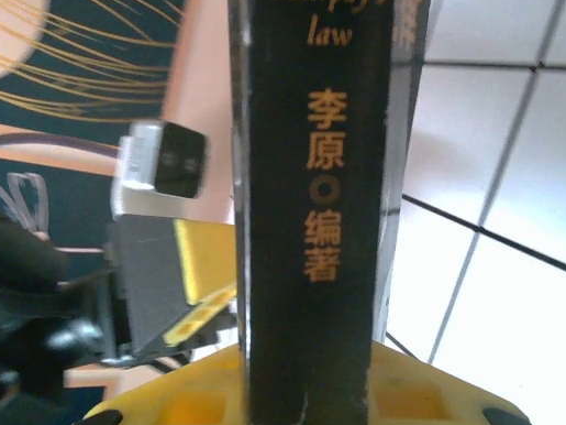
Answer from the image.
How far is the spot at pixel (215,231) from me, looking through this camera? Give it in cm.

About 17.5 cm.

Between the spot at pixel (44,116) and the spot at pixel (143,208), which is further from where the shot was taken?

The spot at pixel (44,116), by depth.

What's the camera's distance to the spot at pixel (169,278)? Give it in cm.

It's 17.1 cm away.

